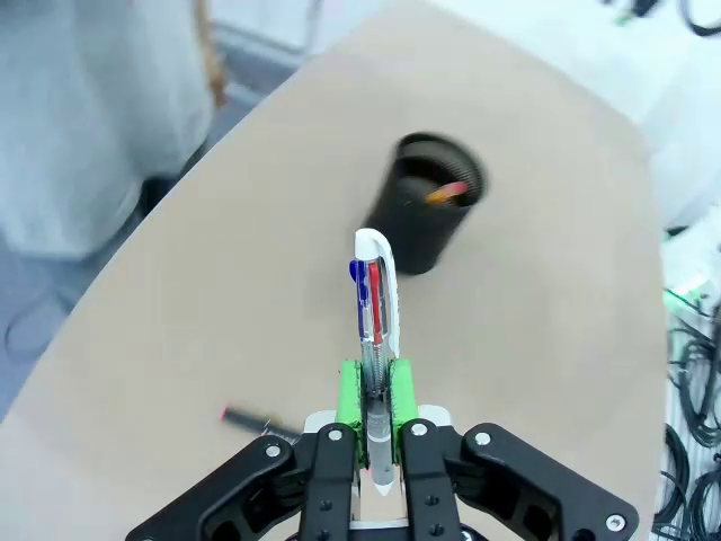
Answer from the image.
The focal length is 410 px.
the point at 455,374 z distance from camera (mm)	329
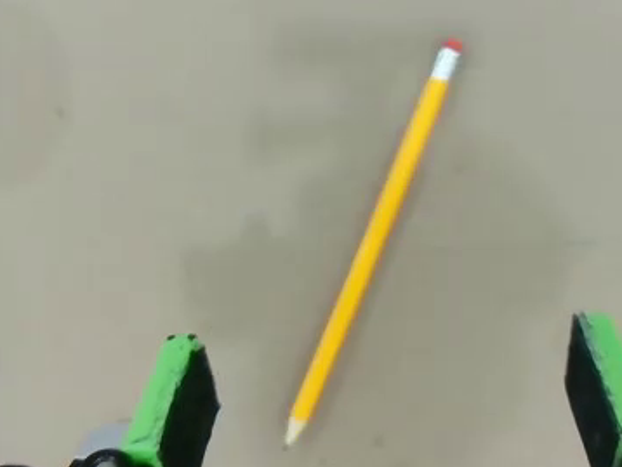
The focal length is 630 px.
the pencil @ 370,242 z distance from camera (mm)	251
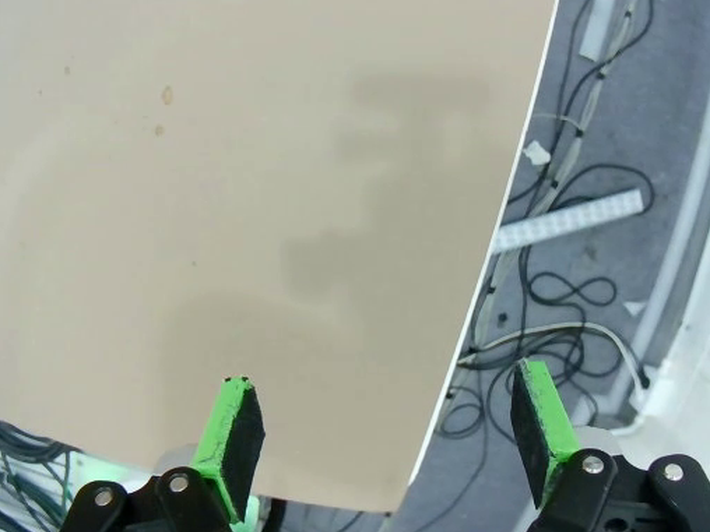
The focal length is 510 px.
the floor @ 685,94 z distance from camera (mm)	1191
